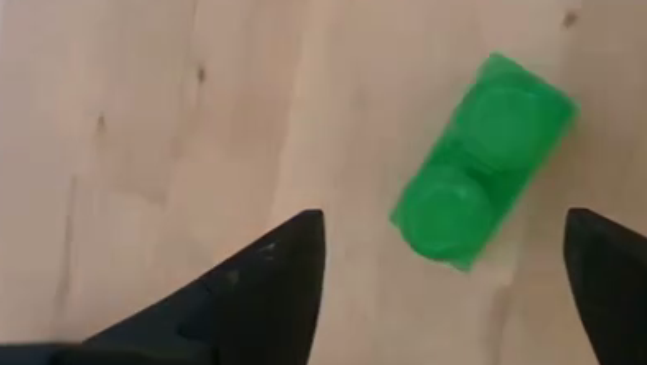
1. depth from camera for the green brick at x=480, y=157
(Unit: m)
I'd say 0.136 m.
2. Estimate the camera's range to the surface at x=634, y=250. (Unit: m)
Roughly 0.078 m.
3. What's the depth to the surface at x=435, y=153 in m?
Its depth is about 0.148 m.
4. Kindly provide the distance between the green brick at x=480, y=157 and the surface at x=266, y=193. (Unit: m)
Roughly 0.092 m.
5. From the surface at x=634, y=250, how far is the surface at x=68, y=56 in m?
roughly 0.227 m
6. Please verify whether the lens is less than 0.4 m from the surface at x=79, y=178. (yes/no)
Yes.
7. Which is closer to the camera if you compare the surface at x=266, y=193 and the surface at x=32, y=7?
It's the surface at x=266, y=193.
8. Now find how far the surface at x=79, y=178 is from the surface at x=32, y=7. (Unit: m)
Just about 0.075 m.
